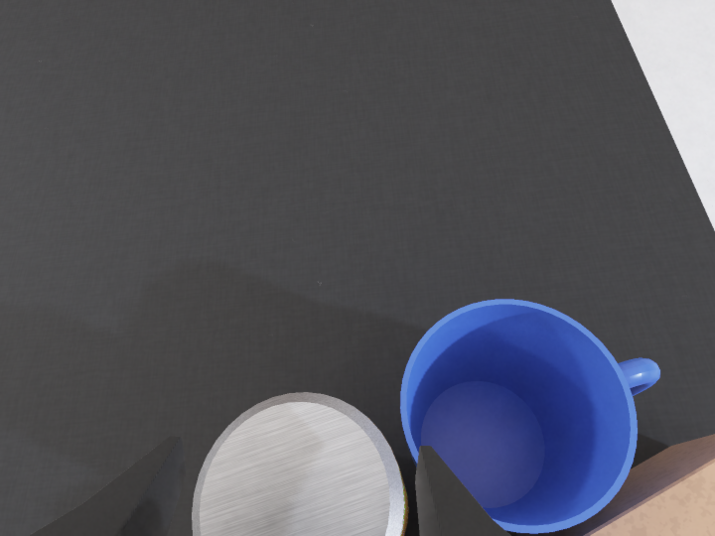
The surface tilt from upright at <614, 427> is 1 deg.
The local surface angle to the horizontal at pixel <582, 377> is 88 deg.
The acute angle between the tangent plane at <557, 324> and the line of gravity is 1 deg.
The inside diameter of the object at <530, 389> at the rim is 8 cm.
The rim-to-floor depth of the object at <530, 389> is 10 cm.
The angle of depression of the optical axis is 63 deg.
